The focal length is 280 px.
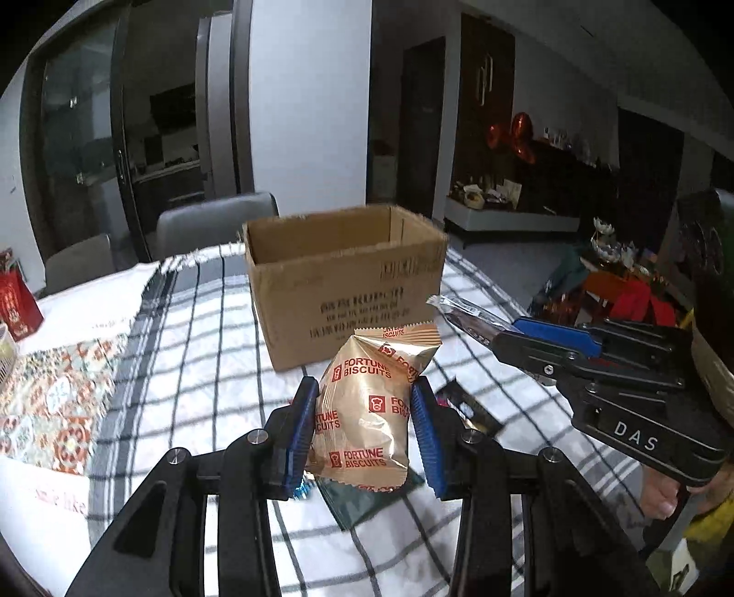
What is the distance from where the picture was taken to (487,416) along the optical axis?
0.292 m

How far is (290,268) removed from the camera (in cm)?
26.7

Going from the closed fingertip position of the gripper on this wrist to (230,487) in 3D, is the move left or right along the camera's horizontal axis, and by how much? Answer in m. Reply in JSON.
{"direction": "left", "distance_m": 0.033}

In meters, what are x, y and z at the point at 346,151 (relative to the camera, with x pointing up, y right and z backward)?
(0.839, -0.091, -1.301)

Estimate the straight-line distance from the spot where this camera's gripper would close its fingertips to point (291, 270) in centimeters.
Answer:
17.2

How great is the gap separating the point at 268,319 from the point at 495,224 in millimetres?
2581

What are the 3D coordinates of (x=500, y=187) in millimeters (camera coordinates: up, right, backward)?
(1243, 1358, -2372)

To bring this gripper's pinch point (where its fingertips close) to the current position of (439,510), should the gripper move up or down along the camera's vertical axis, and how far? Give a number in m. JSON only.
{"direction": "down", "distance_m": 0.156}

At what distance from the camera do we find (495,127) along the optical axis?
2000mm

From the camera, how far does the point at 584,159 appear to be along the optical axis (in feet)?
7.918

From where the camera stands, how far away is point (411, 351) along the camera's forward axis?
0.111 metres

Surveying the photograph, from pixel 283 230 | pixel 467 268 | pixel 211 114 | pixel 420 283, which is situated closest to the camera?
pixel 420 283

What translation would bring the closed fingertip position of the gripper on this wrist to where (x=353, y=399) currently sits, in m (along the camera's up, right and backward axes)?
(0.003, -0.003, 0.031)

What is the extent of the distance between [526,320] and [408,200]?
347.8 cm

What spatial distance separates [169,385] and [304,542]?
273 mm

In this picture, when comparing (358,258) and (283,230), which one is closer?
(358,258)

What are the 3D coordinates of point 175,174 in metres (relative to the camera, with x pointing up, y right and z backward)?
(1.605, -2.184, -2.458)

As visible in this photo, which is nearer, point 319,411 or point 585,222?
point 319,411

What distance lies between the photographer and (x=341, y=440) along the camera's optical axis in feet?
0.308

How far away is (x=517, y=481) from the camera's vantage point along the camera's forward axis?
6.1cm

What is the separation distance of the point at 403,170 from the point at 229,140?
8.446ft

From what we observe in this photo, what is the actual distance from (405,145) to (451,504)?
3.606 m

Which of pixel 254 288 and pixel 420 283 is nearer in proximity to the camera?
pixel 254 288

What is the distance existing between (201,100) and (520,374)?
183.1 centimetres

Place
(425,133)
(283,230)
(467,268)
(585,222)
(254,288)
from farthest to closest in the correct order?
(585,222)
(425,133)
(467,268)
(283,230)
(254,288)

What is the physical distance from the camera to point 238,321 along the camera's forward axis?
43.1cm

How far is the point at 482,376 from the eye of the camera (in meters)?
0.353
